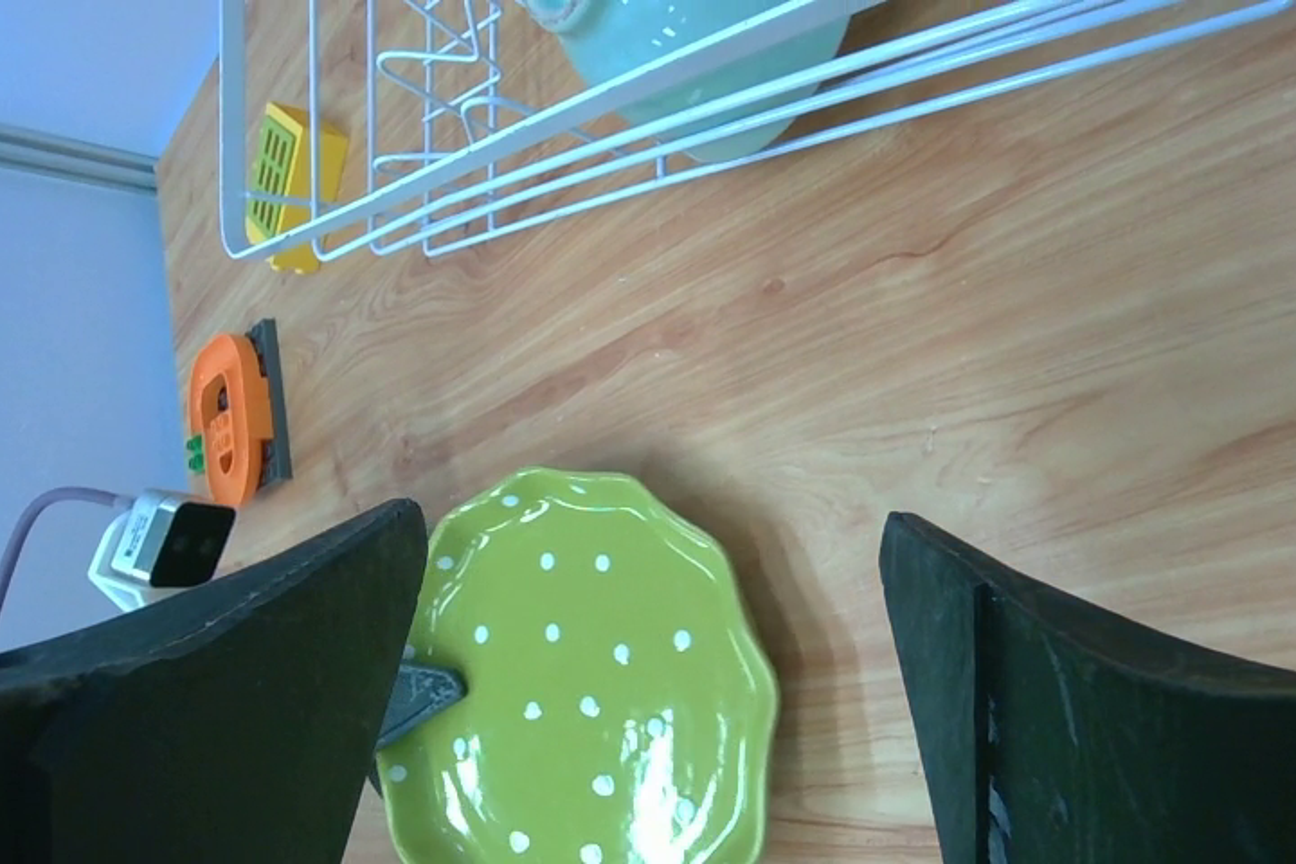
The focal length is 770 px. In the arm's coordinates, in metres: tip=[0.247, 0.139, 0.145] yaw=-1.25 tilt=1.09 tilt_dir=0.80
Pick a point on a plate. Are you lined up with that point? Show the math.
Plate: pixel (594, 756)
Where the gripper would land if lowered vertically: (935, 489)
Offset right in the picture ≈ -0.131 m
Offset up in the picture ≈ -0.109 m
Picture right, in the arm's axes = (cos(yaw), sin(yaw)) = (cos(-1.25), sin(-1.25)) = (0.315, -0.949)
Picture up, in the arm's axes = (-sin(yaw), cos(yaw)) = (0.949, 0.315)
Move = offset right · picture right + offset up · picture up = -0.131 · (0.315, -0.949) + (-0.109) · (0.949, 0.315) = (-0.145, 0.090) m
Target = tip + move = (0.247, 0.139) + (-0.145, 0.090) = (0.102, 0.229) m
Distance to move = √((-0.145)² + 0.090²) = 0.171 m
Lined up (within 0.02 m)? 0.171 ≥ 0.02, so no
